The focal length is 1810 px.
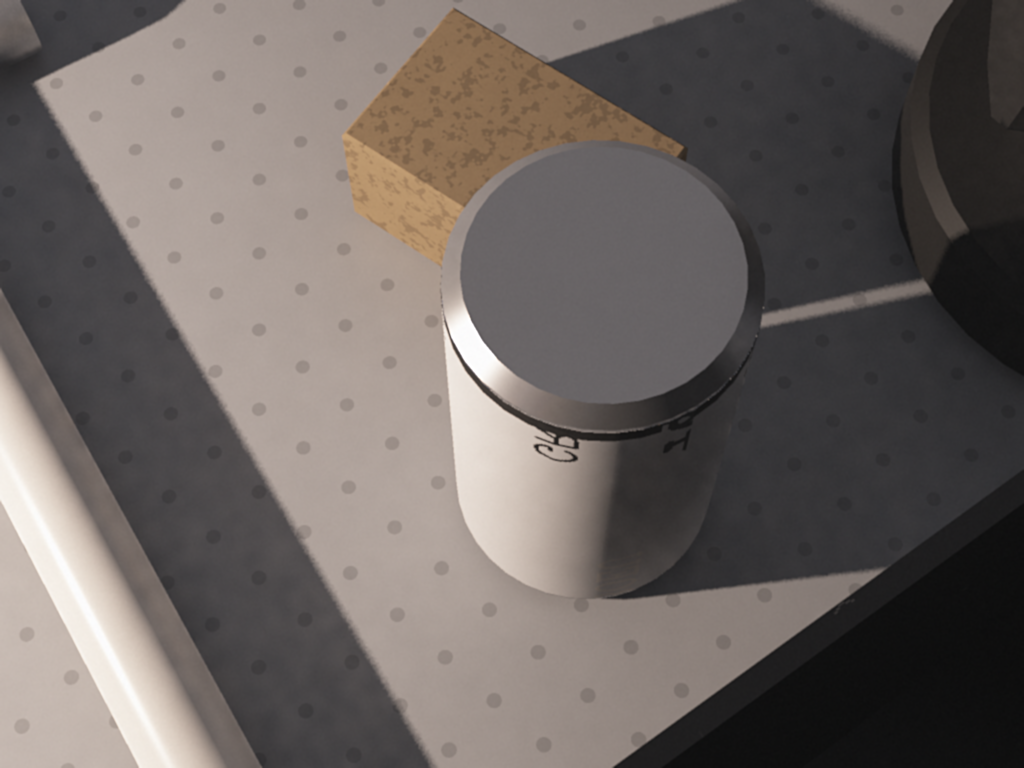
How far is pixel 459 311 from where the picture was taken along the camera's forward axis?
14.28 inches

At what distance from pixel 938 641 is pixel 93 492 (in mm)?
208

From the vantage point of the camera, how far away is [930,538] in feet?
0.96

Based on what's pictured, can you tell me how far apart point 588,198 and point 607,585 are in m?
0.12

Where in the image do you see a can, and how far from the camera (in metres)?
(595,360), 0.357 metres

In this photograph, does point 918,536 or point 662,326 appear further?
point 918,536

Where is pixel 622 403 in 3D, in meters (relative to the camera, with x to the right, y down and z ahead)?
(0.022, 0.004, 0.354)

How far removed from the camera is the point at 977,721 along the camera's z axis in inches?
17.65

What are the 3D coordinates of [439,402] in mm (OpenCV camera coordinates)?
(-19, 5, 486)

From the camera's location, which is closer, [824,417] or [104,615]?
[104,615]

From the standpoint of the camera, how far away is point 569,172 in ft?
1.23

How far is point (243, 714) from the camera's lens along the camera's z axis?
0.45 meters

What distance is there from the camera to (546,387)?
1.164 ft

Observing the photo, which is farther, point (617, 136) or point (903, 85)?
point (903, 85)

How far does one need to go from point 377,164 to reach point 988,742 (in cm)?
21.2

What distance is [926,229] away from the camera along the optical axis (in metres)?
0.48

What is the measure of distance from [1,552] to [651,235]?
0.668ft

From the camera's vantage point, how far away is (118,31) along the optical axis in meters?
0.53
